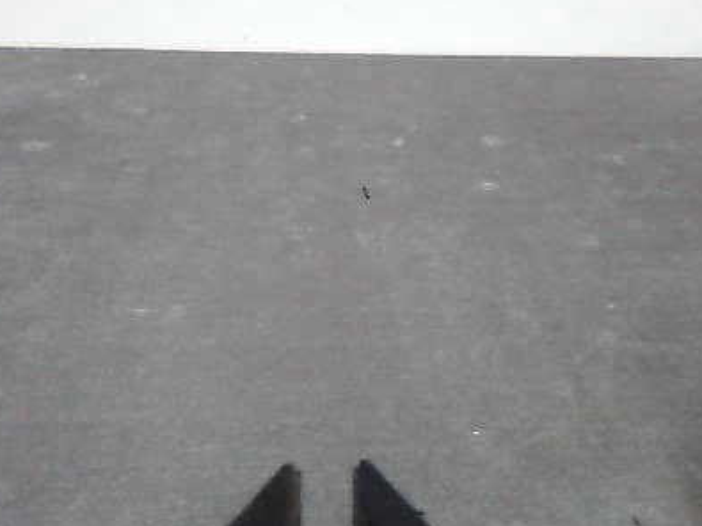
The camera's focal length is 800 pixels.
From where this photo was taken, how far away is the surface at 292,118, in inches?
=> 23.6 inches or so.
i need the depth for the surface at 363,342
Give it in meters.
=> It's 0.359 meters away.
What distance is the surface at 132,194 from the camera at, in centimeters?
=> That's 48.1 centimeters.
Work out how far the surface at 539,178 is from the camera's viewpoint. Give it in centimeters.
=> 51.7 centimeters.
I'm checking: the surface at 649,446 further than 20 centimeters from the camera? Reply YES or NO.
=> YES
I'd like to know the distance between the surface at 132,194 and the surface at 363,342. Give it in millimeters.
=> I get 198 millimeters.
